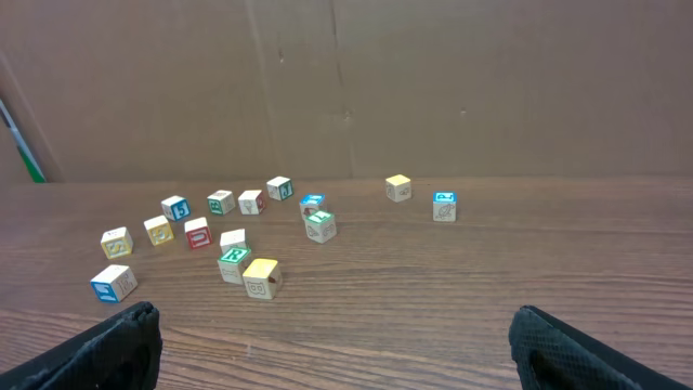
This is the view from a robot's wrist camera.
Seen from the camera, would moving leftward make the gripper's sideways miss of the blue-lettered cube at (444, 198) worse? yes
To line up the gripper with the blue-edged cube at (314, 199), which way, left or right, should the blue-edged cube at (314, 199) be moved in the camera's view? right
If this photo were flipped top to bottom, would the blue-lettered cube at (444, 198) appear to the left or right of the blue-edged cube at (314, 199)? right
